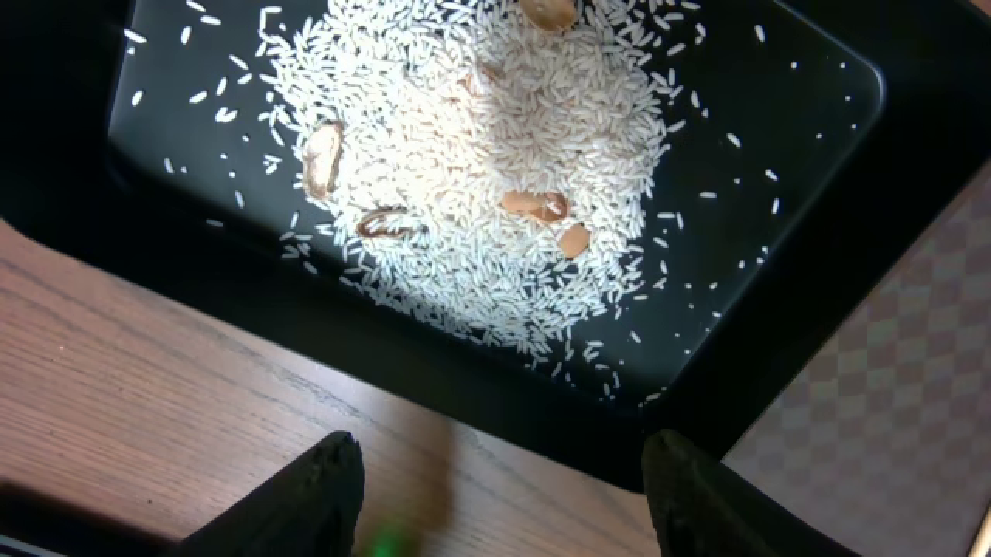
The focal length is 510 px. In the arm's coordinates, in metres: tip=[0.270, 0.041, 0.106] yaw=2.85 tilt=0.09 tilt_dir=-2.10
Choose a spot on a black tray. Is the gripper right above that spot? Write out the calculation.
Black tray: pixel (95, 201)
Going straight down, the gripper lands at: (491, 260)
Error right in the image: about -0.144 m
Error up in the image: about 0.025 m
Image right, in the arm's axes = (cos(yaw), sin(yaw)) = (cos(2.85), sin(2.85)) = (-0.958, 0.287)
Image up, in the arm's axes = (-sin(yaw), cos(yaw)) = (-0.287, -0.958)
Move = error right * image right + error up * image up = -0.144 * (-0.958, 0.287) + 0.025 * (-0.287, -0.958) = (0.131, -0.065) m
Goal = tip + move = (0.270, 0.041) + (0.131, -0.065) = (0.401, -0.024) m
Length of the move = sqrt(0.131^2 + (-0.065)^2) = 0.146 m
Lined up (within 0.02 m)? 0.146 >= 0.02, so no
